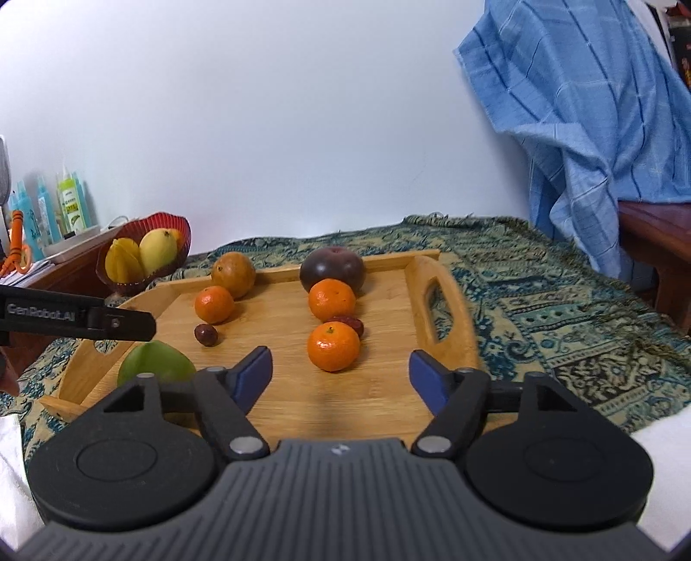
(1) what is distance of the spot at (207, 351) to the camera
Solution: 272 mm
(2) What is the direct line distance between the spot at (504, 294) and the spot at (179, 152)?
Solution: 762 mm
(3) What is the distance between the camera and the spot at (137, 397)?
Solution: 74 mm
